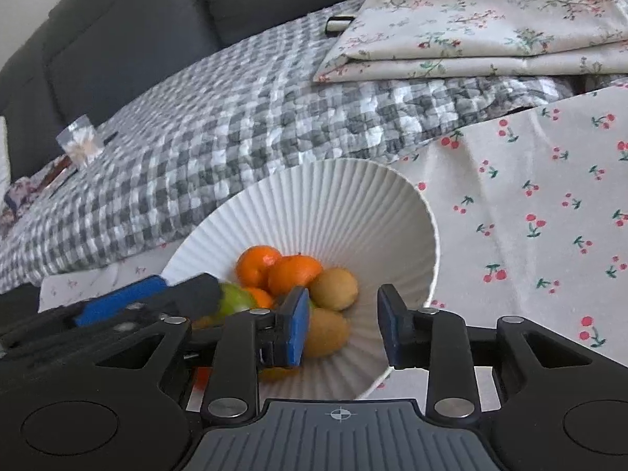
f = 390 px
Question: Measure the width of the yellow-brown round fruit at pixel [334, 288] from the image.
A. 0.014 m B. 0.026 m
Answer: B.

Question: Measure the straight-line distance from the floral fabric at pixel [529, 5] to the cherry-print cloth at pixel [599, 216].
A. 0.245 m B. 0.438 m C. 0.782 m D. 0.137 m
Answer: A.

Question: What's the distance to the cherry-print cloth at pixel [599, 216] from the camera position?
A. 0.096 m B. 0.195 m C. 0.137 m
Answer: B.

